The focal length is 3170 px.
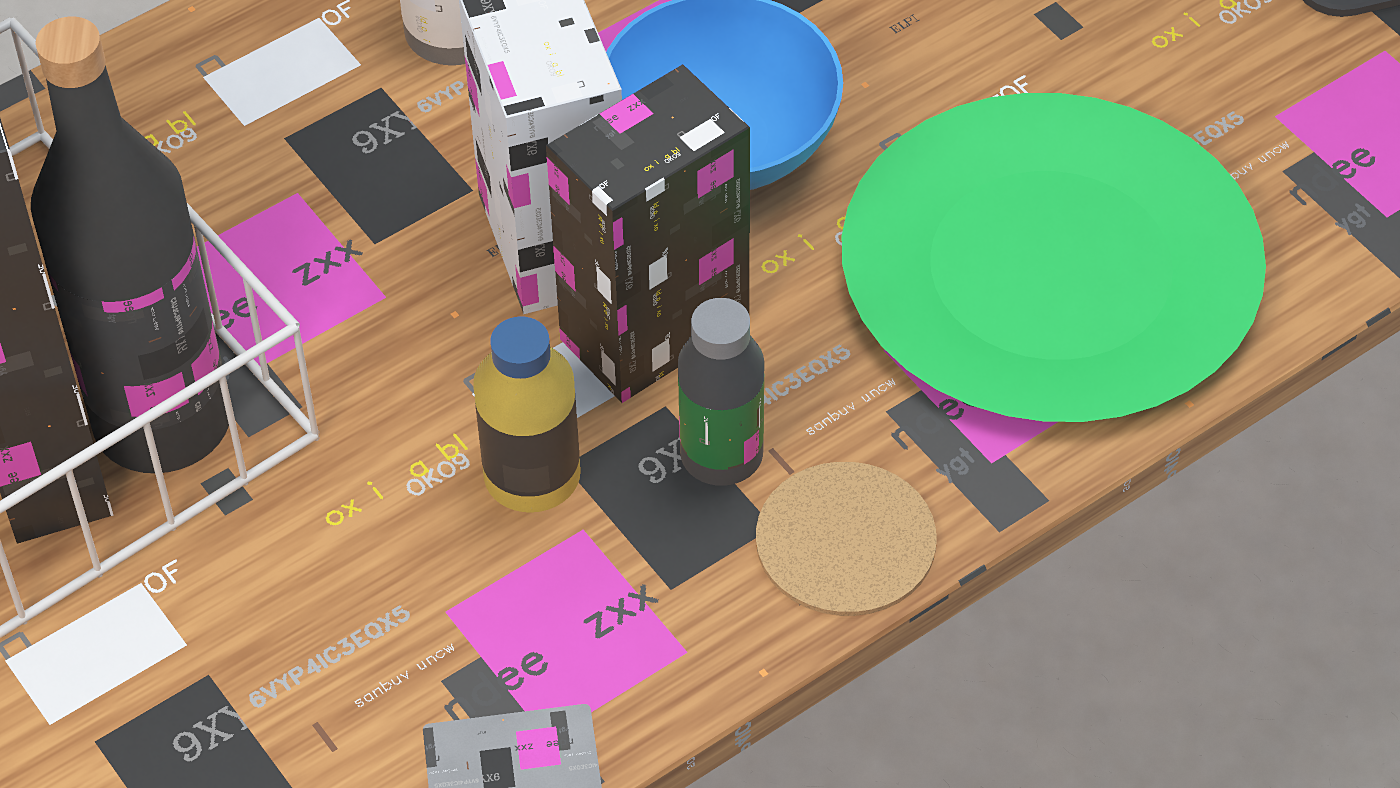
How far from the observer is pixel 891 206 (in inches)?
70.74

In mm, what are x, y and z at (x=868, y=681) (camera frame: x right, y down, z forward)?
(139, 237, 2611)

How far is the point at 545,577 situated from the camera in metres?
1.664

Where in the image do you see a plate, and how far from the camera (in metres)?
[1053,257], 1.783 metres

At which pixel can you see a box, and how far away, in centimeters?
(648, 226), 162.9 centimeters

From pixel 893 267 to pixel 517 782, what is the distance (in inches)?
14.92

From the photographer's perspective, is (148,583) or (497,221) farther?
(497,221)

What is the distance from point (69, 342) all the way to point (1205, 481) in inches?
52.35

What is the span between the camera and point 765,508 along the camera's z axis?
1684 mm

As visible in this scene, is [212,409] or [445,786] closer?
[445,786]

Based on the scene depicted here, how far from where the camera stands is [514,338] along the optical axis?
161.0 cm

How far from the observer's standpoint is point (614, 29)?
74.63 inches

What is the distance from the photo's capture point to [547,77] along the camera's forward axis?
5.412 feet

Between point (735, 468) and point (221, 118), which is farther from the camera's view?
point (221, 118)

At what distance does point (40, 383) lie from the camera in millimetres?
1585

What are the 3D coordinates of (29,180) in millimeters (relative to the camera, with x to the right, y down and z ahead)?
(-387, -123, 1830)

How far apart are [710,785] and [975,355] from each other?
0.896 meters

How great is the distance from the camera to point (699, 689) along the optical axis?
1.623 metres

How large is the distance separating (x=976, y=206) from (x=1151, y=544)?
3.085 feet
